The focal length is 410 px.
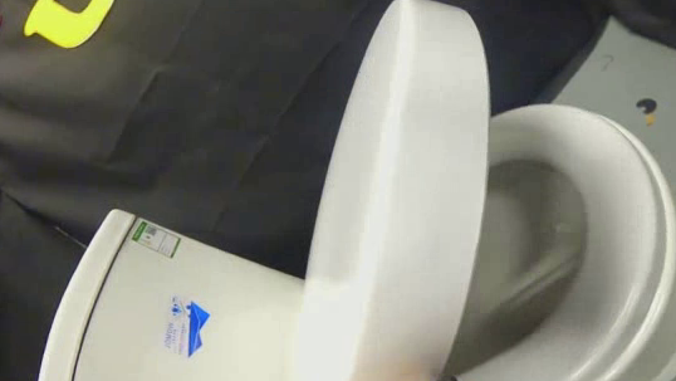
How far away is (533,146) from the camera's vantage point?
327 mm

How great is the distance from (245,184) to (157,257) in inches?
25.24

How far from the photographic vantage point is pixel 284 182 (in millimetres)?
1120

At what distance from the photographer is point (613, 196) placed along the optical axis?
229mm

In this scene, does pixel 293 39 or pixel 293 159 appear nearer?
pixel 293 39

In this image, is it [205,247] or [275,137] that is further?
[275,137]

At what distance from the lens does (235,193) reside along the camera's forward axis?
1128 mm

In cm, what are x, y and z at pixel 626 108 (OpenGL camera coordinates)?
(60.5, 22.1, -71.5)

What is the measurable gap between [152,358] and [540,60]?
1127mm

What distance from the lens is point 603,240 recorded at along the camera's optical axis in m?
0.225

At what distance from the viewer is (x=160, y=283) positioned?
0.460 meters

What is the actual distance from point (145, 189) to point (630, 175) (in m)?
1.161

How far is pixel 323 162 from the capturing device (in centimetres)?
109.7

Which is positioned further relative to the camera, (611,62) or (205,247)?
(611,62)

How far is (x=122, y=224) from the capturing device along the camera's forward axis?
496 millimetres

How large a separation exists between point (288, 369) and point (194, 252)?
0.210 m

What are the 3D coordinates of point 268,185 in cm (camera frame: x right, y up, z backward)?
(-19.3, 1.7, -112.1)

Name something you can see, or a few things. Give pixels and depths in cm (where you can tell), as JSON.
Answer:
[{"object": "seat", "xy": [627, 252], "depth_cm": 20.2}, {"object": "tank", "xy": [175, 342], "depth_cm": 40.8}, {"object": "open bowl", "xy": [535, 252]}]
